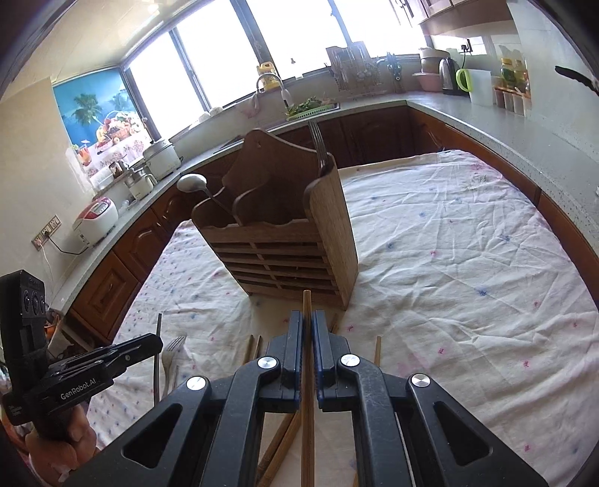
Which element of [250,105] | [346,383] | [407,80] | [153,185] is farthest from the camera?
[250,105]

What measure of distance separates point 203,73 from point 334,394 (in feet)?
7.532

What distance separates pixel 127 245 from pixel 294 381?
122.0 cm

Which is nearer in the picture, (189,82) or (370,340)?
(370,340)

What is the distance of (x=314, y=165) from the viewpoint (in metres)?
0.196

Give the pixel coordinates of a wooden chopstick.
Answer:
(307, 304)

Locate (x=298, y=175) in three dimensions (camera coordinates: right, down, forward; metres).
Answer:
(-0.006, -0.077, 0.210)

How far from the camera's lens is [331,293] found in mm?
226

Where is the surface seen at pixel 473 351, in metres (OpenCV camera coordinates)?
(0.149, 0.084, 0.151)

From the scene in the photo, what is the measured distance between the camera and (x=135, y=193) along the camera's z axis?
120.1 centimetres

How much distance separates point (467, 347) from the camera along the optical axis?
15.7 centimetres

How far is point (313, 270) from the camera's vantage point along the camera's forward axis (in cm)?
21.4

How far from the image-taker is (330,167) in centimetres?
18.9

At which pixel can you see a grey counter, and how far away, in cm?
(467, 112), 49.8 cm

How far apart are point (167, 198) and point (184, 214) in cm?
16.8

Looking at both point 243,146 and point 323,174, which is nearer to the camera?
point 323,174

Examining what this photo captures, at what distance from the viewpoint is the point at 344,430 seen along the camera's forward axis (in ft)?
0.483

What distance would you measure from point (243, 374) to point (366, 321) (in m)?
0.173

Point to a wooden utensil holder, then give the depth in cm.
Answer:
(292, 239), 18.9 cm

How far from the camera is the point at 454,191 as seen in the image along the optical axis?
0.314m

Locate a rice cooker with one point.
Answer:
(95,217)
